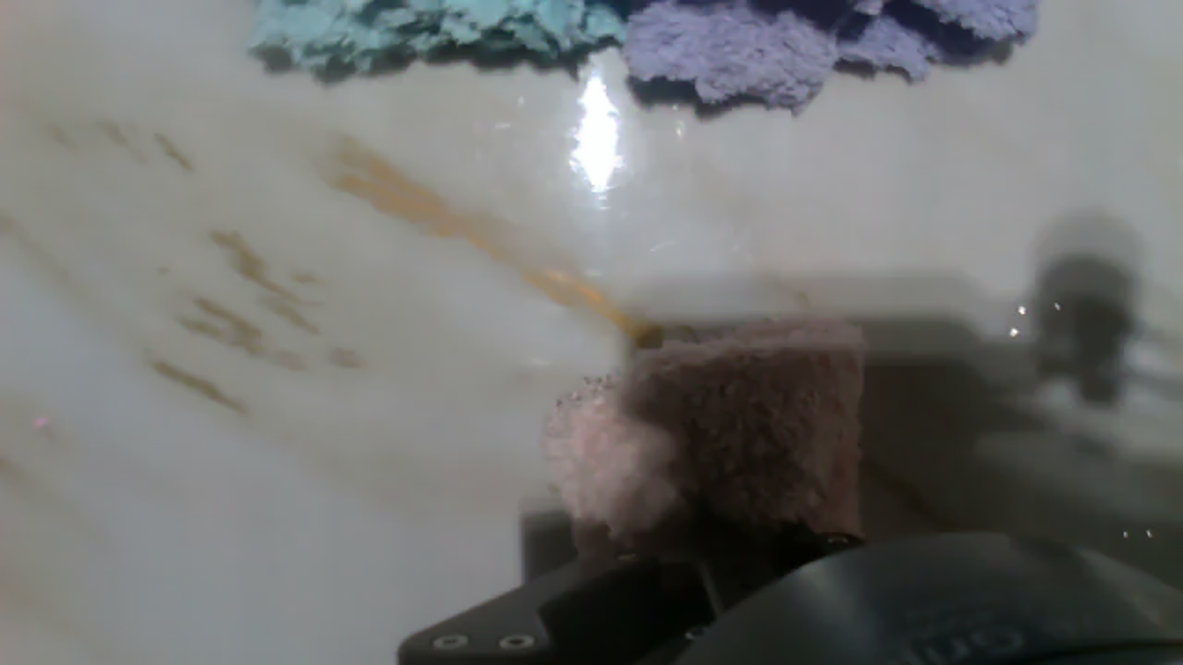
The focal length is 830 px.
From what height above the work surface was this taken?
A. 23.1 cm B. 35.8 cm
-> A
